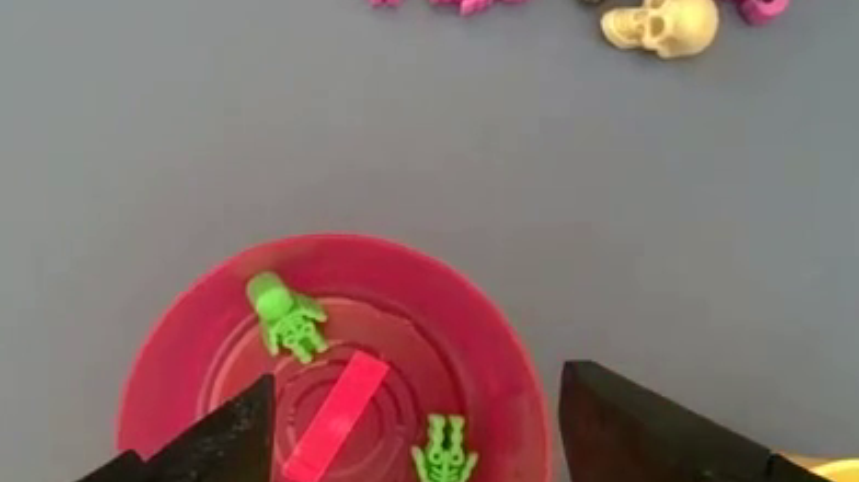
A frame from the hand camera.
### Which way, right or left, would I slide the gripper in a photo edit to move it toward the cream skull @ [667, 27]?
right

### Would the cream skull survive a crop that discards the left half of the image?
yes

